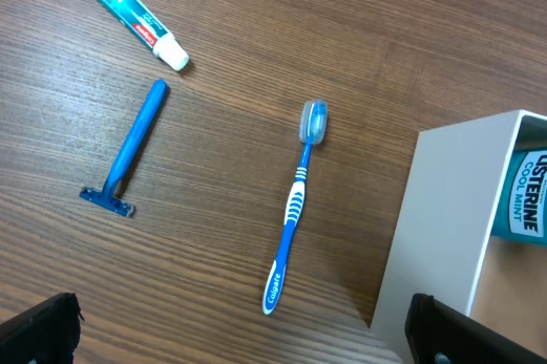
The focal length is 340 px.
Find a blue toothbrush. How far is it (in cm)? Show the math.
Pixel: (313, 119)
Edge pixels: (273, 310), (318, 99)
Span in the image = √((318 - 273)² + (310 - 99)²) = 216 px
Physical span ≈ 17.9 cm
Distance from the camera = focal length · physical span / span in the image = 340 · 17.9 / 216 = 28.2 cm
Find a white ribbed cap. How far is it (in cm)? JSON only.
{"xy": [168, 50], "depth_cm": 26.5}
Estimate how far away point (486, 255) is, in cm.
31.3
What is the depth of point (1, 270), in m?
0.274
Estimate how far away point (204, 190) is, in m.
0.289
